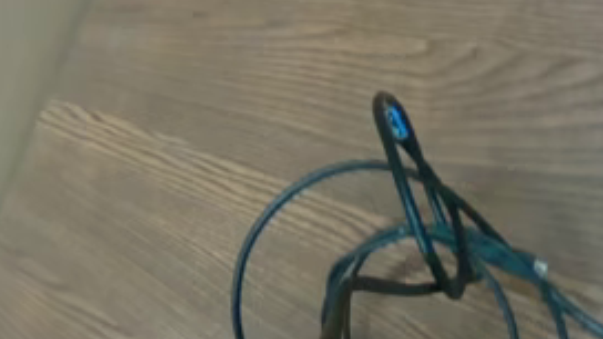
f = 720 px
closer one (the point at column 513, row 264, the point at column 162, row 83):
The point at column 513, row 264.
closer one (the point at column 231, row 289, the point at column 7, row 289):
The point at column 231, row 289.
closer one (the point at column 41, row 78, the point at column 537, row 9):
The point at column 537, row 9.
